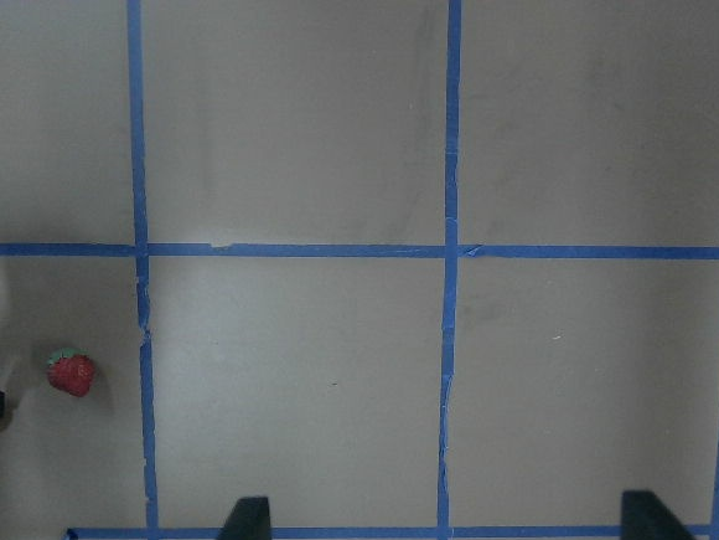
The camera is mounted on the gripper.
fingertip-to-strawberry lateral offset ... 10.3 inches to the left.
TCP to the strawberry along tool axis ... 10.5 inches.
